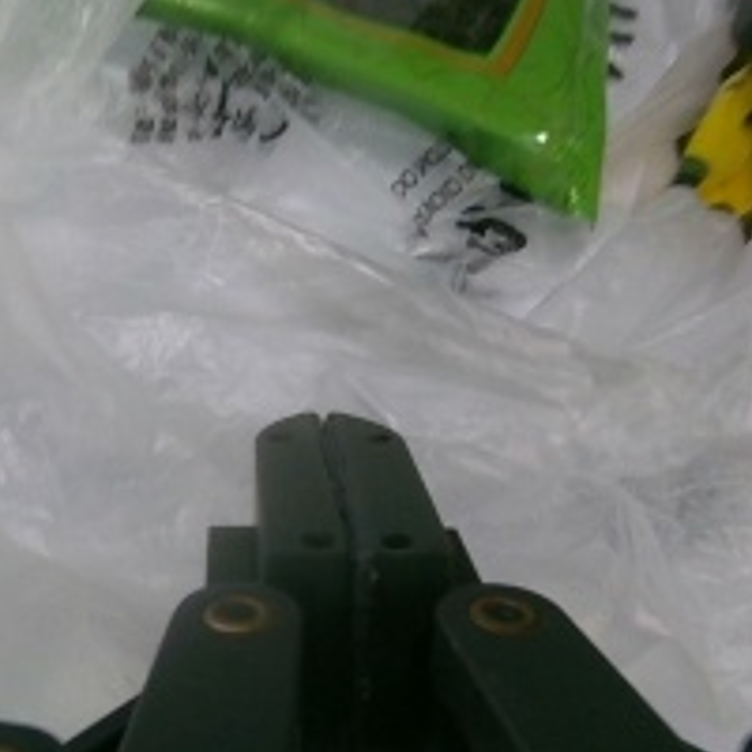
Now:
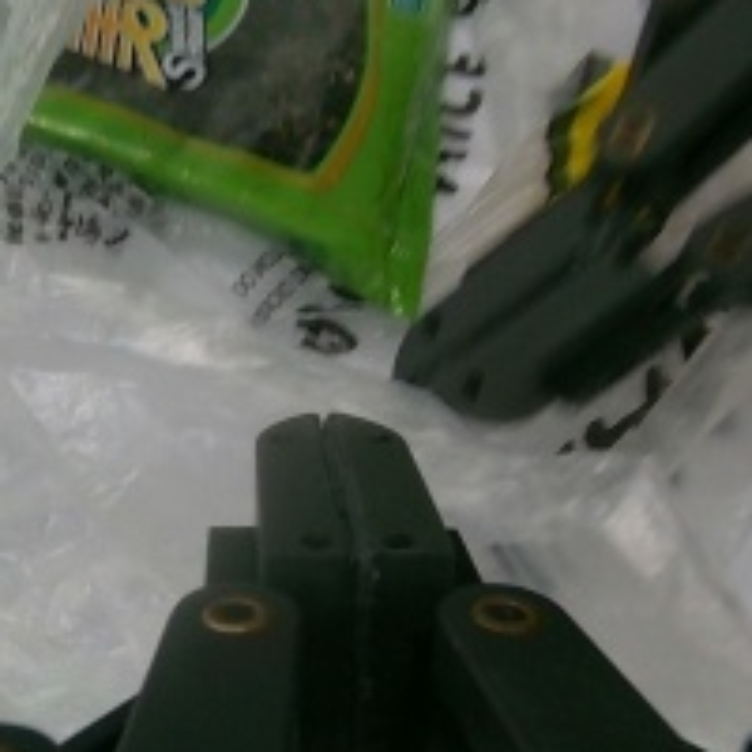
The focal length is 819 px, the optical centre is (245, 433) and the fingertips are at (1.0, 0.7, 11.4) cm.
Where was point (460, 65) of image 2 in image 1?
out of view
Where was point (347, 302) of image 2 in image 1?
[517, 200]
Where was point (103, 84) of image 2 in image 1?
out of view
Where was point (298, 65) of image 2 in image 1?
out of view
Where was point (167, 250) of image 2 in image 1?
[327, 145]
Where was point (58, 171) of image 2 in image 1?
[208, 57]
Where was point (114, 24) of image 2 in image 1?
out of view
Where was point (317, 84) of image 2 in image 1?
out of view
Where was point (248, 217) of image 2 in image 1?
[412, 108]
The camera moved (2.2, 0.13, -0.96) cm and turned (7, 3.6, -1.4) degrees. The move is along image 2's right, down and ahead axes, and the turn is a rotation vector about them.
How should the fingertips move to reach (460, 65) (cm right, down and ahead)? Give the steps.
Same point in image 1: out of view, so can't triangulate
Depth by eye ≈ 19.5 cm
Right of the camera = (x − centre x) × depth / focal length = (460 − 245) × 19.5 / 819 = 5.1 cm
Down from the camera = (y − centre y) × depth / focal length = (65 − 433) × 19.5 / 819 = -8.8 cm
From the fingertips = (right, down, depth) − fingertips = (5.1, -8.8, 19.5) − (1.0, 0.7, 11.4) = (4.1, -9.5, 8.1) cm
Would closing now pinch that exact spot? no
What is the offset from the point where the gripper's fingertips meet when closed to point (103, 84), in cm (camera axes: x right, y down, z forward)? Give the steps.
Same point in image 1: out of view, so can't triangulate
Depth by eye ≈ 16.2 cm
Right of the camera = (x − centre x) × depth / focal length = (103 − 245) × 16.2 / 819 = -2.8 cm
Down from the camera = (y − centre y) × depth / focal length = (84 − 433) × 16.2 / 819 = -6.9 cm
From the fingertips = (right, down, depth) − fingertips = (-2.8, -6.9, 16.2) − (1.0, 0.7, 11.4) = (-3.8, -7.6, 4.8) cm
Would closing now pinch that exact spot? no
